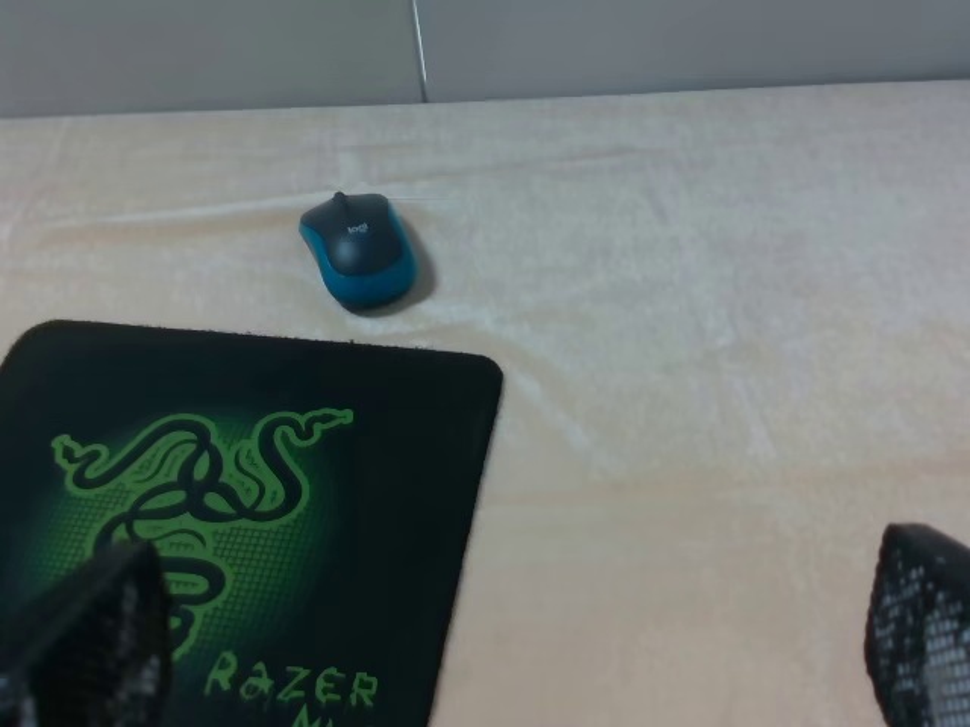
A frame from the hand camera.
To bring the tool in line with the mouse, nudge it left.
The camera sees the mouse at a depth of 0.510m.
